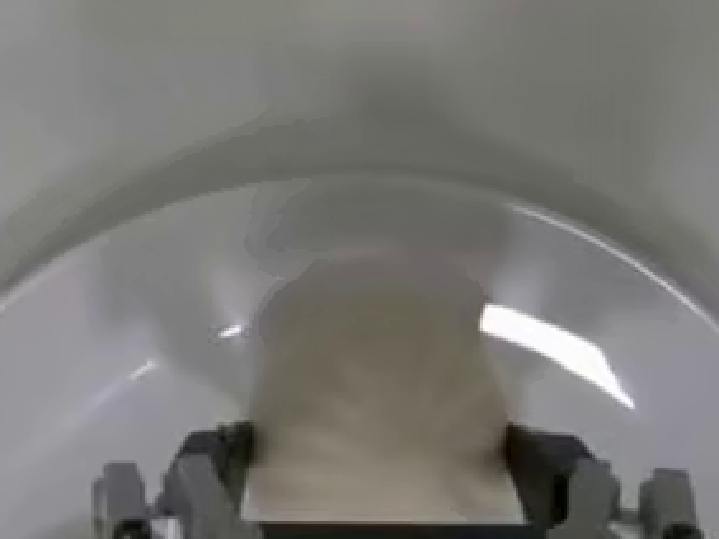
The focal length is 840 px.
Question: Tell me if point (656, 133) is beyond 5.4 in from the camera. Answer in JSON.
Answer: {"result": true}

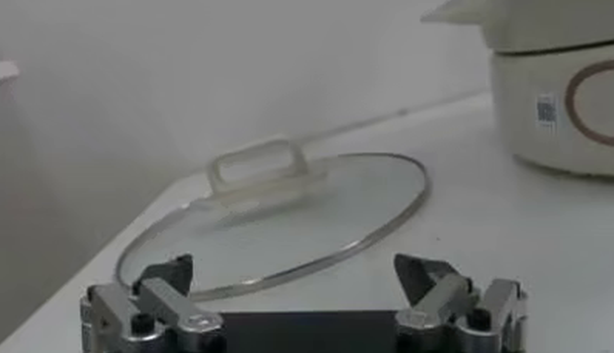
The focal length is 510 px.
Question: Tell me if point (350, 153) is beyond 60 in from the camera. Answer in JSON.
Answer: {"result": false}

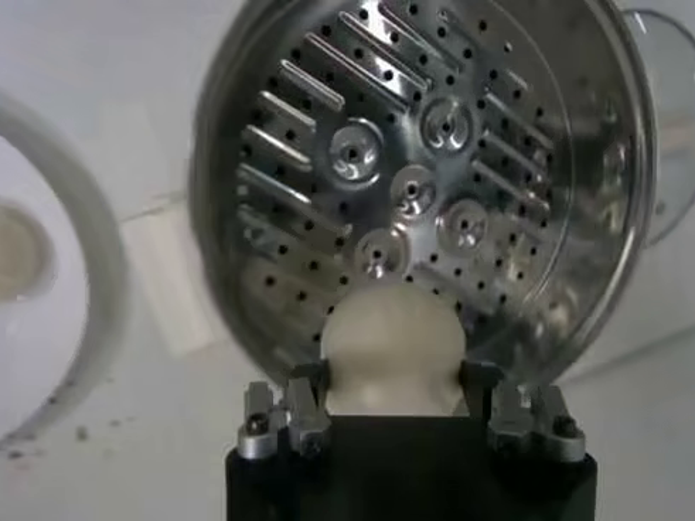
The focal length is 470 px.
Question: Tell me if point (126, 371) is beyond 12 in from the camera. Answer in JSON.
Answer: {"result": true}

